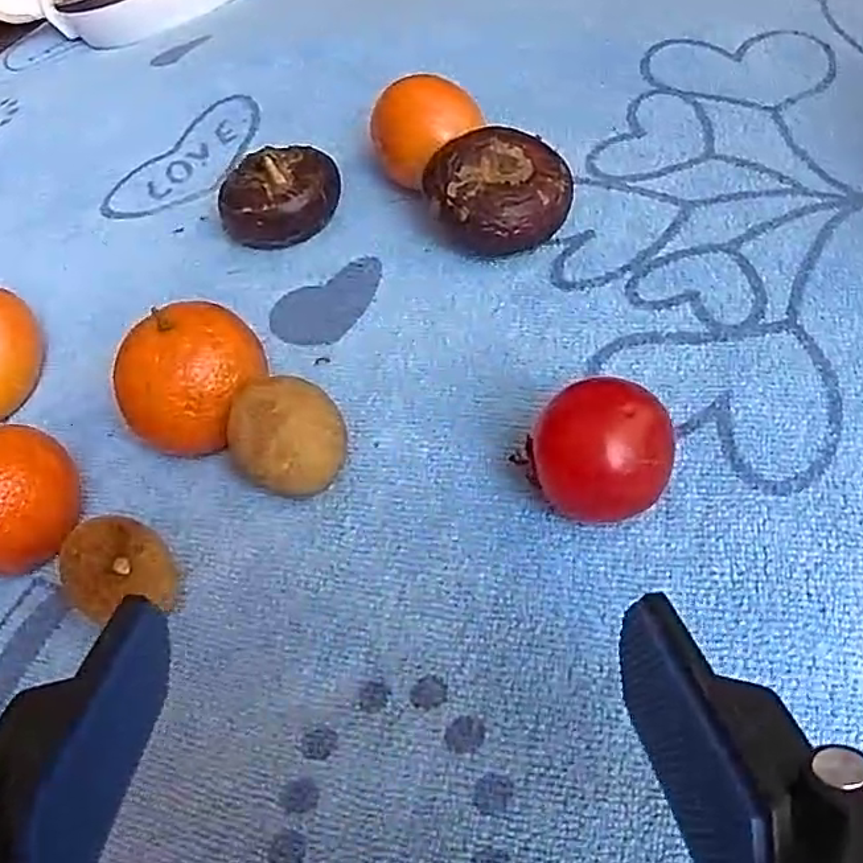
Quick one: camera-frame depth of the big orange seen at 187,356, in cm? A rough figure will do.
19 centimetres
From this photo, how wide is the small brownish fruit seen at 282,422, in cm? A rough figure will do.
3 centimetres
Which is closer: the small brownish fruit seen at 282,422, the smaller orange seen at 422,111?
the small brownish fruit
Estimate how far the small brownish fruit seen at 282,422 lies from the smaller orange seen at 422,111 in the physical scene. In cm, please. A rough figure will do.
12 centimetres
